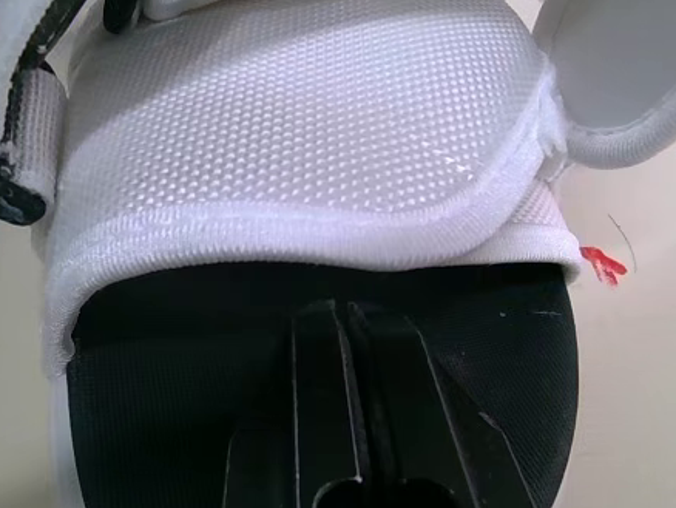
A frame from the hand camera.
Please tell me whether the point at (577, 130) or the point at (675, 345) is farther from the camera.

point at (675, 345)

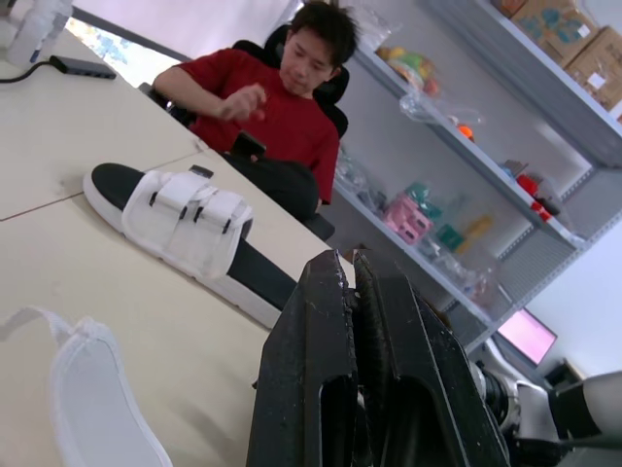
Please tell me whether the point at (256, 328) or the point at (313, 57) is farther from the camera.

point at (313, 57)

